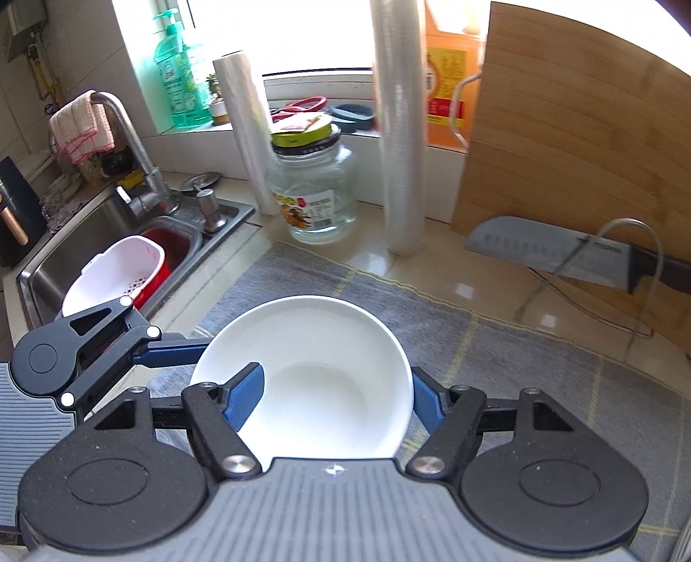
Question: quick check: the point at column 143, row 356 or the point at column 562, row 298 closer to cam?
Answer: point at column 143, row 356

Question: Tell me the distance between the point at column 324, row 197 and the point at column 562, row 298. (in cm)
Answer: 29.6

Question: Please report the distance between the lens and the point at column 207, row 194. (in cm)
Answer: 44.4

